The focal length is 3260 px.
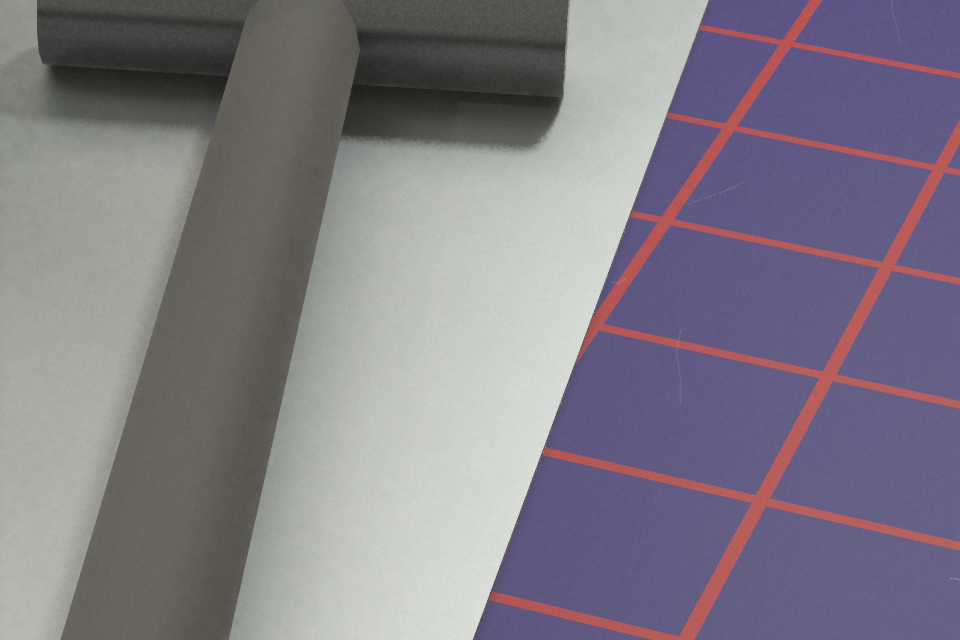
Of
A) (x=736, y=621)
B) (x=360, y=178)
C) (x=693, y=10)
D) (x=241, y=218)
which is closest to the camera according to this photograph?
(x=736, y=621)

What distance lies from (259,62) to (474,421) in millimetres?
104

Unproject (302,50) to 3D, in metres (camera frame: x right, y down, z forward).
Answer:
(-0.035, -0.053, 0.646)

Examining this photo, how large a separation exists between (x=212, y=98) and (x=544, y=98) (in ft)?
0.229

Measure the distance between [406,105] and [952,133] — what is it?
0.115 m

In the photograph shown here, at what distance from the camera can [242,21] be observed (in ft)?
2.213

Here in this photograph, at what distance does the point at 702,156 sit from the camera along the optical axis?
2.200 feet

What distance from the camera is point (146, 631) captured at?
0.474 m

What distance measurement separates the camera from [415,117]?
0.678 m

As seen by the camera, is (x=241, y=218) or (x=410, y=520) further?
(x=241, y=218)

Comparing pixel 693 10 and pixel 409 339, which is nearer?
pixel 409 339

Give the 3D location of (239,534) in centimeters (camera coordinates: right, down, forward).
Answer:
(-3.8, 3.4, 51.0)

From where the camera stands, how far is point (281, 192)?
597mm

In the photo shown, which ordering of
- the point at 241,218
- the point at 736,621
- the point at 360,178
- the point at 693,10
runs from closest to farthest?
the point at 736,621 → the point at 241,218 → the point at 360,178 → the point at 693,10

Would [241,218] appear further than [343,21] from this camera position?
No

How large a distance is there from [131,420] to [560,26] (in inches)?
6.88

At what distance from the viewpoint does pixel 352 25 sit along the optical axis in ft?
2.202

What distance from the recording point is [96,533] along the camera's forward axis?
1.658 feet

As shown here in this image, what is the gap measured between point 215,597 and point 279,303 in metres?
0.088

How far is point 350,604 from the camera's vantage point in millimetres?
526

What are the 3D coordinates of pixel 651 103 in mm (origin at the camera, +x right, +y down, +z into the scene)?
(36, -46, 688)

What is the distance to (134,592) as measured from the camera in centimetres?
48.3

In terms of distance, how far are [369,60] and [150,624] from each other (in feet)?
0.738
